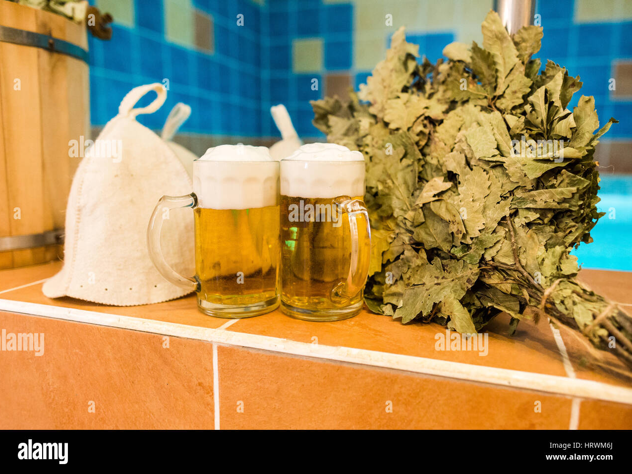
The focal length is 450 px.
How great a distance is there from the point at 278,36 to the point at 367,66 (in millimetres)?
541

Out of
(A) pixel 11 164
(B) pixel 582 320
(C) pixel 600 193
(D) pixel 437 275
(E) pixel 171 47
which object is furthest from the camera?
(C) pixel 600 193

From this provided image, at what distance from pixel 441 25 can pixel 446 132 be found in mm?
1874

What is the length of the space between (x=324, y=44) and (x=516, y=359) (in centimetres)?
222

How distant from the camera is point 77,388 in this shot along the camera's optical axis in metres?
0.58

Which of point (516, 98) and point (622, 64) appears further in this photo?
point (622, 64)

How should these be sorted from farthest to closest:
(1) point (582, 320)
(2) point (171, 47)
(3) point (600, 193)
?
(3) point (600, 193)
(2) point (171, 47)
(1) point (582, 320)

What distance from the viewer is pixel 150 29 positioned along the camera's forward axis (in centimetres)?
150

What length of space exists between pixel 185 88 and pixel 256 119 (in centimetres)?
69

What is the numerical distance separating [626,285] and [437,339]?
44 centimetres

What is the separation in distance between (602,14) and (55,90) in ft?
7.39

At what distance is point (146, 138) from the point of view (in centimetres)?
63

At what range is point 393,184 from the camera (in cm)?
61

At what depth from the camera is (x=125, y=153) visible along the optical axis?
1.99 ft

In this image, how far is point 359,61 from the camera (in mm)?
2297

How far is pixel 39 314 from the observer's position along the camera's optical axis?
591 millimetres

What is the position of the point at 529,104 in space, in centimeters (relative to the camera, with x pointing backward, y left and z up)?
(-55, -26, 16)

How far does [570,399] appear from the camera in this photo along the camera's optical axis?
0.41 meters

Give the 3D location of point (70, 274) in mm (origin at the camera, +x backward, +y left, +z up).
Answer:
(-601, 327, -50)

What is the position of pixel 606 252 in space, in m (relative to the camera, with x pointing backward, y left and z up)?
(-1.80, -1.16, -0.06)

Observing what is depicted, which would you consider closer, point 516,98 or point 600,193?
point 516,98

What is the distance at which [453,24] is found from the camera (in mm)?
2169

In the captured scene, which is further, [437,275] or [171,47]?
[171,47]
